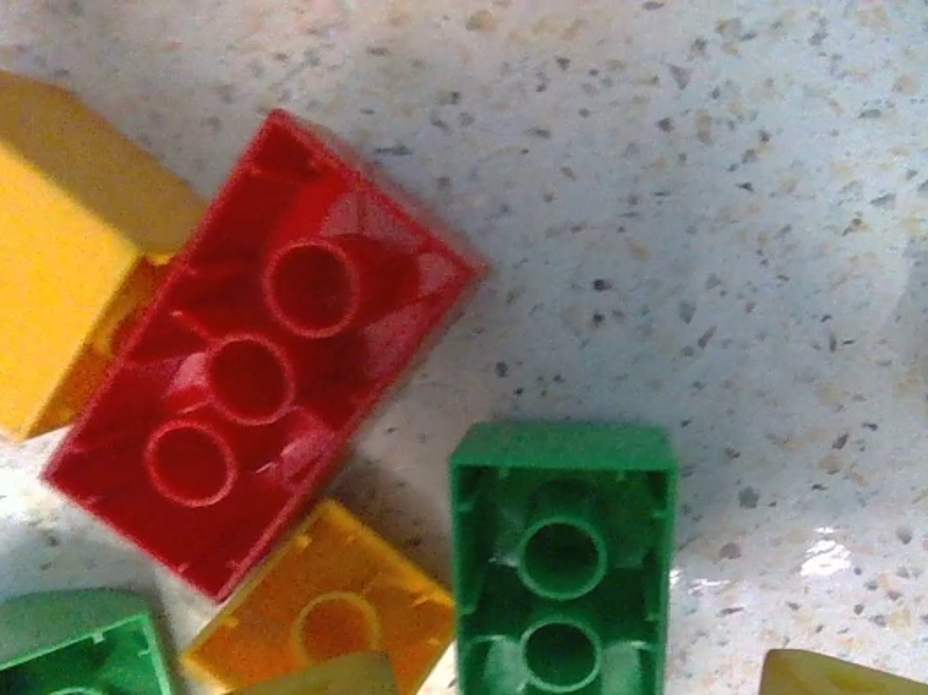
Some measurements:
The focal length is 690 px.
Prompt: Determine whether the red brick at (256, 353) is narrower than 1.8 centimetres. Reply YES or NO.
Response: NO

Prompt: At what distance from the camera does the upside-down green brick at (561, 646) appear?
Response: 11.2 centimetres

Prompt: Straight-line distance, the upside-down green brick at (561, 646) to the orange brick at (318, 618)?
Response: 4.1 centimetres

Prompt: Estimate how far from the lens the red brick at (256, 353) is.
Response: 9.8 centimetres

